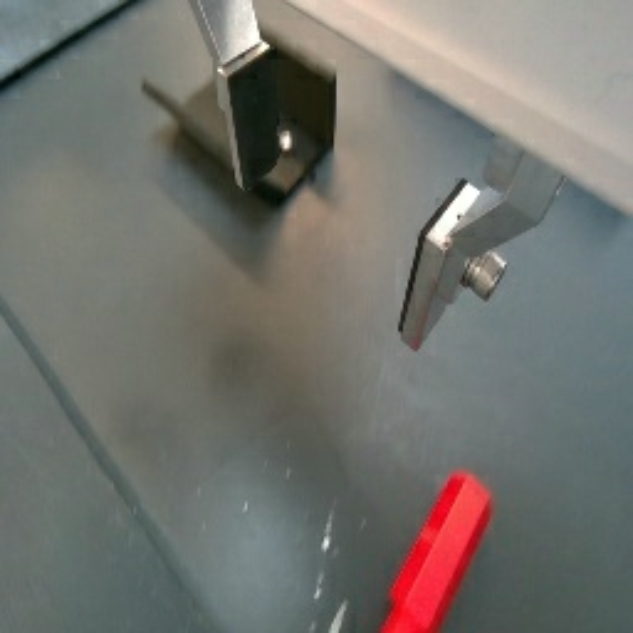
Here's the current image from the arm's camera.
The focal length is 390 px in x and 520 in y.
closer to camera: the surface at (463, 152) or the surface at (77, 550)?
surface at (77, 550)

Measure how far the surface at (231, 359) and the surface at (463, 152) are from each other. (Unit: centimeters)
21.8

Taking 43 cm as the threshold, is the surface at (16, 142) beyond it from the camera? True or false?
false

Check whether the surface at (216, 58) lies at a greater depth than the surface at (231, 359). True or false?
false

What's the distance from my viewpoint to the surface at (280, 320) (centimeters)?
24.6

Work out how far the surface at (550, 433) is from the camera's viewpoint. (Unit: centimeters)
21.4

what is distance between the surface at (550, 433) and the surface at (77, 550)
(Unit: centimeters)
24.3

